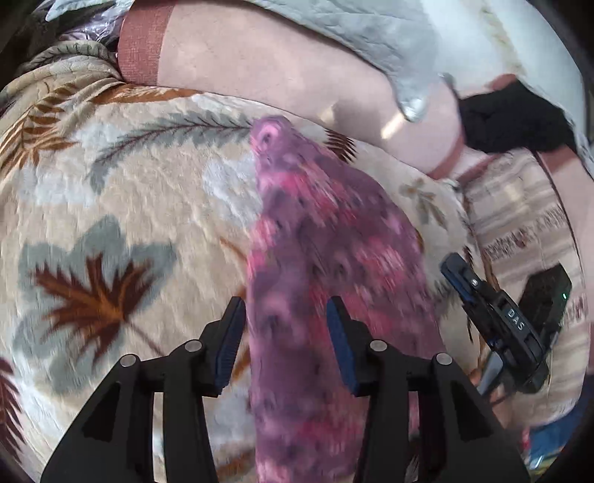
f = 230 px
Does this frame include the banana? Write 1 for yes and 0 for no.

0

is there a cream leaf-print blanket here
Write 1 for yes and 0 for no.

1

